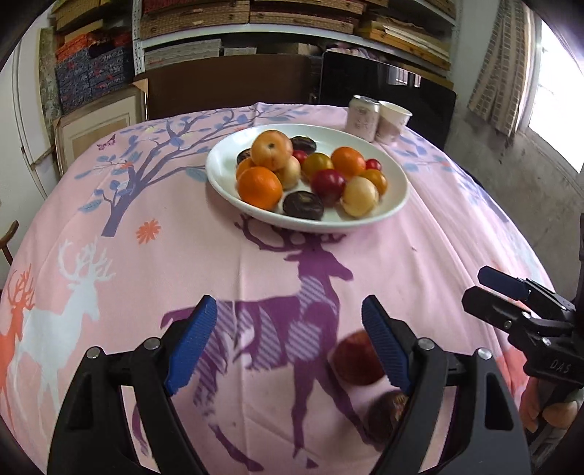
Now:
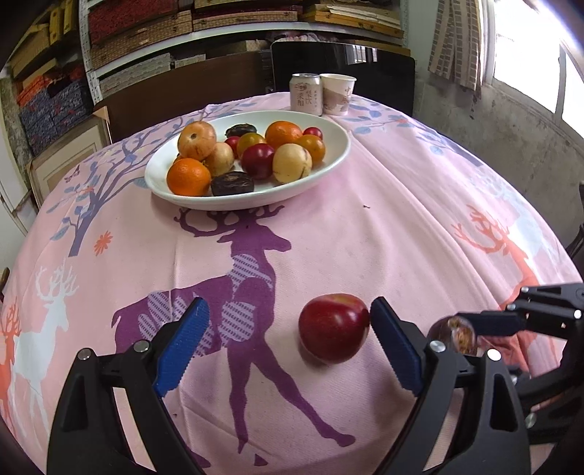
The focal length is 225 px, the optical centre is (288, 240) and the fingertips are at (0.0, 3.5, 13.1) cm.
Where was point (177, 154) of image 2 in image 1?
[238, 155]
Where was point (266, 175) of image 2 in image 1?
[333, 202]
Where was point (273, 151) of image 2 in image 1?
[344, 180]
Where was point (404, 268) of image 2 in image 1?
[439, 310]
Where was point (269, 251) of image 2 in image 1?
[334, 278]
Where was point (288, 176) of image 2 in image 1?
[357, 209]
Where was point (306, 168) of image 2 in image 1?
[374, 205]
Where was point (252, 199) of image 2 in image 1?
[325, 227]
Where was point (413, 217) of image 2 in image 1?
[449, 265]
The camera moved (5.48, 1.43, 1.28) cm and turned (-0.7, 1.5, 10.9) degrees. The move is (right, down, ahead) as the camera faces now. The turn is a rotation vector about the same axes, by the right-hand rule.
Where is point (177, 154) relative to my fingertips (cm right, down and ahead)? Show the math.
Match in image 1: (238, 155)
Lens distortion: too large to triangulate
Estimated depth ≈ 27.4 cm
Right of the camera ≈ -15.8 cm
Down from the camera ≈ -12.2 cm
Offset = (right, down, depth) - fingertips = (-15.8, -12.2, 27.4) - (0.0, 3.5, 13.1) = (-15.8, -15.7, 14.3) cm
If I closed now, would that point be between the fingertips? no
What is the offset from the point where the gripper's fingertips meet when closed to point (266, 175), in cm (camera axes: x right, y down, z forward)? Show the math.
Match in image 1: (333, 202)
Lens distortion: small
Corrected for the turn = (333, 202) rotated by (0.7, -1.5, -10.9) degrees = (319, 192)
Disparity in x = 319 - 266 = 53 px
Pixels from centre = 319 - 288 = 31 px
Depth = (focal length × move right - pixels from centre × move ahead) / disparity = (225 × 5.48 - 31 × 1.28) / 53 = (1233 - 39.68) / 53 = 1193.32 / 53 = 22.5 cm
Right of the camera ≈ -2.2 cm
Down from the camera ≈ -6.7 cm
Offset = (right, down, depth) - fingertips = (-2.2, -6.7, 22.5) - (0.0, 3.5, 13.1) = (-2.2, -10.2, 9.4) cm
If I closed now, would that point be between the fingertips? no
